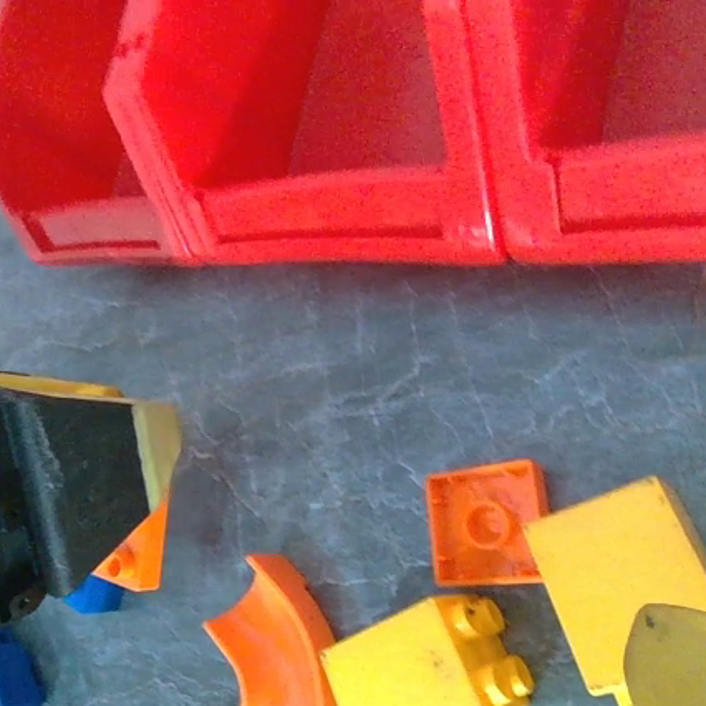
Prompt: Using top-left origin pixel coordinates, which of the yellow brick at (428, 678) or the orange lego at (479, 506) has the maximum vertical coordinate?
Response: The yellow brick

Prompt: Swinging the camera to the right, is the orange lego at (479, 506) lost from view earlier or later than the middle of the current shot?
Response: Later

